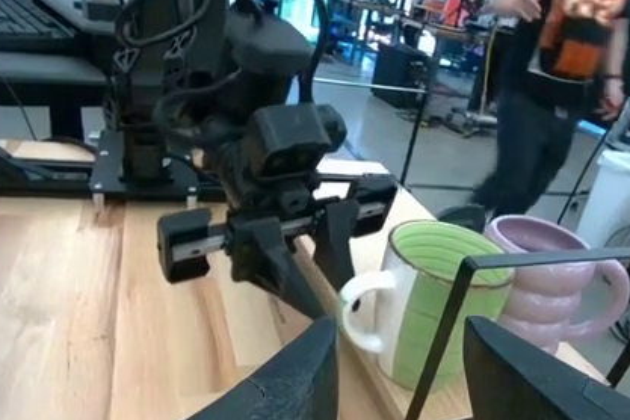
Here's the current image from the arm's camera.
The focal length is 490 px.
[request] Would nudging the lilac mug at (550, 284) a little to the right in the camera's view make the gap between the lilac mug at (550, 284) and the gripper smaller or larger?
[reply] larger
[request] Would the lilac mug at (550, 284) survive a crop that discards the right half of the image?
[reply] no
